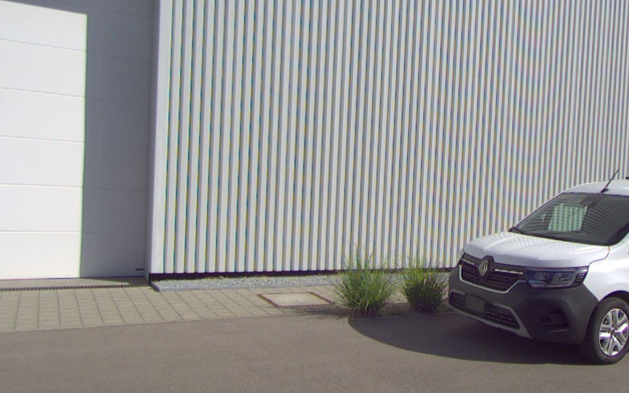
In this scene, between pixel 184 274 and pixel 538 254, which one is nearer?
pixel 538 254

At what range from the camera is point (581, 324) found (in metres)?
5.16

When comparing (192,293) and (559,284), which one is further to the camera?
(192,293)

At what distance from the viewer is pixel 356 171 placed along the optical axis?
9539 millimetres

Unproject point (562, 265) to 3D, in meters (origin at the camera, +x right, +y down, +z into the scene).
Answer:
(2.32, 0.62, 5.22)

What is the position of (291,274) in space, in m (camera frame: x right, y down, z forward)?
(-0.35, 1.18, 9.05)

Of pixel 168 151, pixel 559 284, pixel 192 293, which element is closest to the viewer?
pixel 559 284

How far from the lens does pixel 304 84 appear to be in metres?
9.12

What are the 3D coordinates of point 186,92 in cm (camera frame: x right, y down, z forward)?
(-179, -140, 835)

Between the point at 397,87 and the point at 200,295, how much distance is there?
478 centimetres

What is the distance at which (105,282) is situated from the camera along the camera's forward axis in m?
8.25

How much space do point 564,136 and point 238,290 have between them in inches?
297

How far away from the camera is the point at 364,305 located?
270 inches

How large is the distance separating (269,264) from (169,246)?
5.00 feet

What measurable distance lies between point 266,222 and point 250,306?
2.11 metres

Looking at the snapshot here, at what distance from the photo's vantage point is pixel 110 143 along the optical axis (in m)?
8.58

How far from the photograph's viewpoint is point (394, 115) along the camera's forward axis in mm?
9805

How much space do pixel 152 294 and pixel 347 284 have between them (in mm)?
2504

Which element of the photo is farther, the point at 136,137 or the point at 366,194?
the point at 366,194

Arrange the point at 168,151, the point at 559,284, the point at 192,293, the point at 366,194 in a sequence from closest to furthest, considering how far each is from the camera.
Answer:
the point at 559,284 → the point at 192,293 → the point at 168,151 → the point at 366,194

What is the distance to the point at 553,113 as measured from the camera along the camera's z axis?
37.5 feet

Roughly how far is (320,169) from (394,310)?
3.02m

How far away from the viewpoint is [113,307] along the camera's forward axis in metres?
6.62
